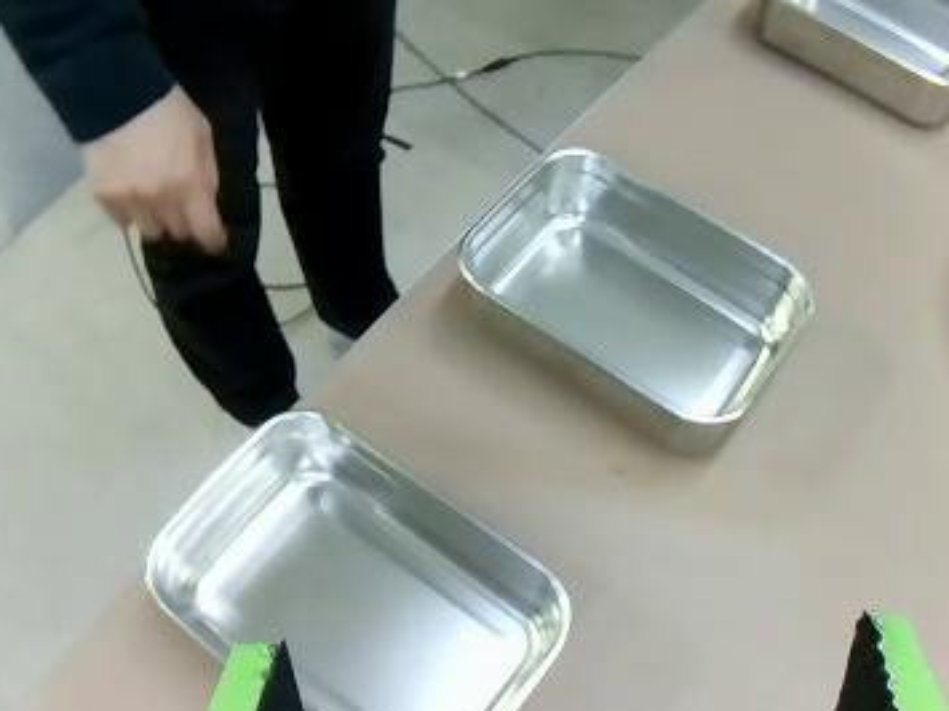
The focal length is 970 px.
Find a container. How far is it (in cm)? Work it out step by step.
Pixel: (664, 311)
Edges: (495, 205), (766, 378)
Size in pixels = √((766 − 495)² + (378 − 205)²) = 322 px
Physical size ≈ 18.9 cm
Distance from the camera = focal length × physical size ÷ size in pixels = 970 × 18.9 ÷ 322 = 56.9 cm
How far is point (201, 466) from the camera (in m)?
1.513
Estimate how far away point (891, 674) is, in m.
0.115
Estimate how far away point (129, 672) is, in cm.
46.8
